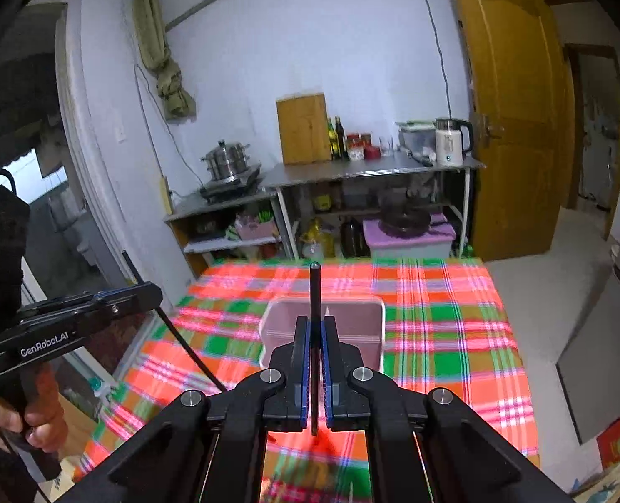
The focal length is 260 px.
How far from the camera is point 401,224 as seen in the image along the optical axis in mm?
1390

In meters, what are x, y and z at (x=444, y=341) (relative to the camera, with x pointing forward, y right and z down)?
(0.364, 0.224, 0.148)

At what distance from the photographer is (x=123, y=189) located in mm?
1082

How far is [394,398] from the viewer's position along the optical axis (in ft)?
0.210

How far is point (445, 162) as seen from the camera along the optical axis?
112.0cm

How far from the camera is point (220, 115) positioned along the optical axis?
1515mm

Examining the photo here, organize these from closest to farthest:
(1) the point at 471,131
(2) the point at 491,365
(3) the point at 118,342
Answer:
(2) the point at 491,365
(1) the point at 471,131
(3) the point at 118,342

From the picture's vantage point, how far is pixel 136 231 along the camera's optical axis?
1199mm

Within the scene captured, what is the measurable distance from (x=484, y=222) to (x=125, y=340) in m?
2.633

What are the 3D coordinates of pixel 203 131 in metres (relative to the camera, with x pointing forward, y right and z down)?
(1.575, -0.756, -0.860)

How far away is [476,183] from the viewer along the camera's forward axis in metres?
1.250

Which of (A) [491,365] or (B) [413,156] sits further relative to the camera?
(B) [413,156]

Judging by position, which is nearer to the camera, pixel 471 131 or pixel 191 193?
pixel 471 131

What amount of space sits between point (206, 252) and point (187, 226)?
242mm

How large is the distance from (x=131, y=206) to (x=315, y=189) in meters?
1.122

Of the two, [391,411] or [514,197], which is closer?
[391,411]

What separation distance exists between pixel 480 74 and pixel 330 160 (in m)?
1.082

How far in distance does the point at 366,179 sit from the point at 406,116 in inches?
20.15

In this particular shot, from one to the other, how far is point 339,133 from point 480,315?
1399 millimetres

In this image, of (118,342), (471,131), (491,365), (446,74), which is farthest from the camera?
(118,342)

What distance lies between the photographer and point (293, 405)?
0.067m

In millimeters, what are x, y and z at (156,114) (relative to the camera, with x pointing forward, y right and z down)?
(1247, -974, -882)

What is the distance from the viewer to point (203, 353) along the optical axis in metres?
0.449
